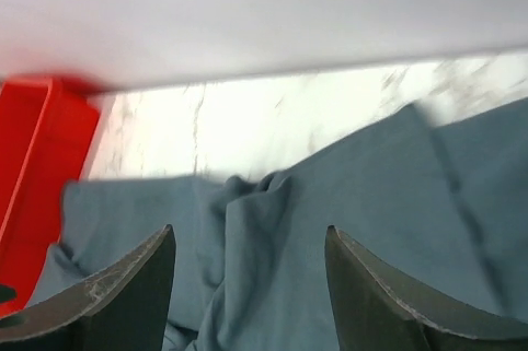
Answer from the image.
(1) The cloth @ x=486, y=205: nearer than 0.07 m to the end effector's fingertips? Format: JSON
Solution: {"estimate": false}
